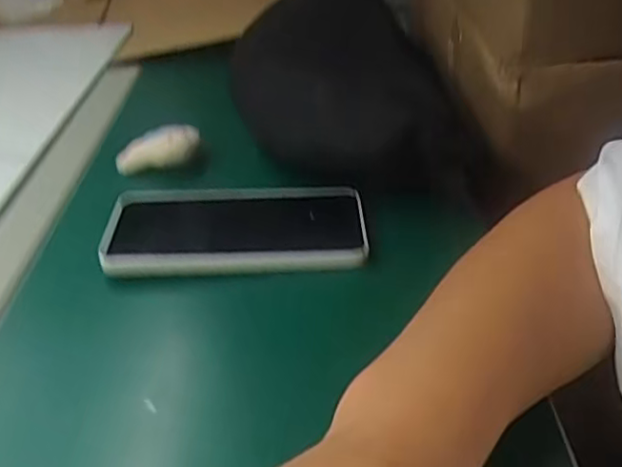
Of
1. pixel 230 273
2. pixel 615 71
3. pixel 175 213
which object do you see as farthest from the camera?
pixel 615 71

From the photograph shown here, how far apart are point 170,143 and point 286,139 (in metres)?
0.093

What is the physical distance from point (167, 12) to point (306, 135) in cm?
82.4

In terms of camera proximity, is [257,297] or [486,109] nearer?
[257,297]

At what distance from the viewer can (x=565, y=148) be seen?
0.645 meters

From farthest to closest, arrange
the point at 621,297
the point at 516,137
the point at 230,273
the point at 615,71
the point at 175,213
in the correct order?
the point at 516,137 > the point at 615,71 > the point at 175,213 > the point at 230,273 > the point at 621,297

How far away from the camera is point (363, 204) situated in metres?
0.485

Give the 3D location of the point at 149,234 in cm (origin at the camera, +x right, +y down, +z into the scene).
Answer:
(-11.4, 0.1, 47.1)

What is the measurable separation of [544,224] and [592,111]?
32.9 centimetres

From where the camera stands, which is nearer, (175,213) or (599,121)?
(175,213)

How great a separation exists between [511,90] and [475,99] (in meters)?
0.038

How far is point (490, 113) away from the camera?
613 millimetres

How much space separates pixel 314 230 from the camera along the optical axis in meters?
0.463

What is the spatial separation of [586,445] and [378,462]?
466mm

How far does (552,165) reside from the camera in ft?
2.179

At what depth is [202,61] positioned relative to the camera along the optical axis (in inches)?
25.22

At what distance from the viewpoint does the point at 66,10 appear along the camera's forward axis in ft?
3.471

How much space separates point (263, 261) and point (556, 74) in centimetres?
33.0

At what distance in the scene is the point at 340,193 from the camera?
0.473 m

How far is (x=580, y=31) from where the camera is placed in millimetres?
620

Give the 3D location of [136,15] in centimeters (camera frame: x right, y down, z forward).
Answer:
(-32.3, -40.3, 123.5)

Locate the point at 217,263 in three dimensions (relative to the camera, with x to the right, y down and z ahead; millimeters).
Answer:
(-57, 18, 406)
